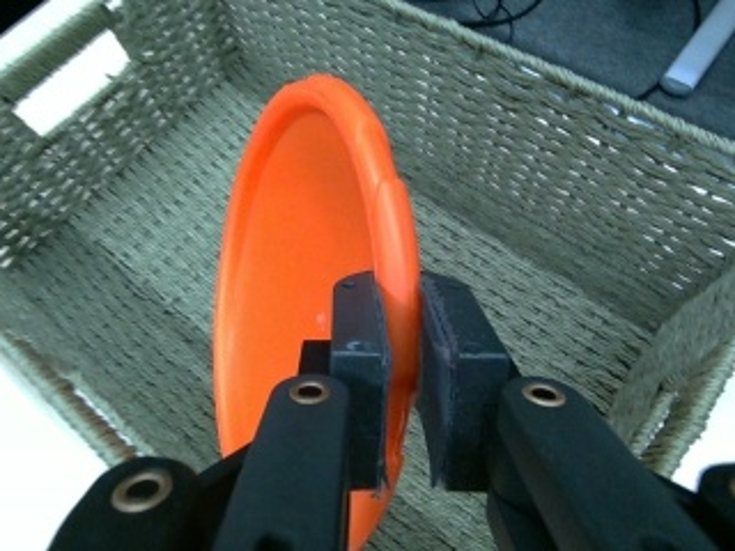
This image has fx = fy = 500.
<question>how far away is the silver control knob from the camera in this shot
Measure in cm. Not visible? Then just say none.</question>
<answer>none</answer>
<question>Which is nearer in depth, the surface at (600,40) or the orange plate? Not visible? Then just say none.</question>
<answer>the orange plate</answer>
